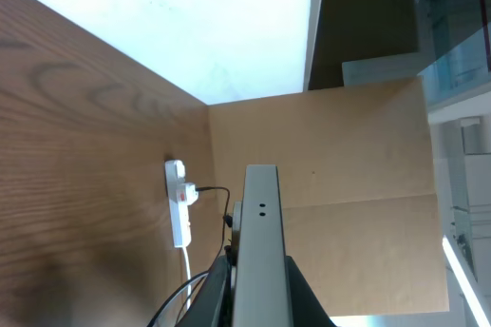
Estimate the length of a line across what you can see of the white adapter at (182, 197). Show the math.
Actual size ≈ 20.7 cm
Edges: (178, 160), (189, 243)
Size in pixels = sqrt((189 - 178)^2 + (243 - 160)^2) = 84 px
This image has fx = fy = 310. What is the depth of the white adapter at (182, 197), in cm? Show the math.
Depth = focal length * actual size / size in pixels = 310 * 20.7 / 84 = 76.4 cm
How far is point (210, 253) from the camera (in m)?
1.007
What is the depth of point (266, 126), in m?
1.125
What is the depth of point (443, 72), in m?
3.382
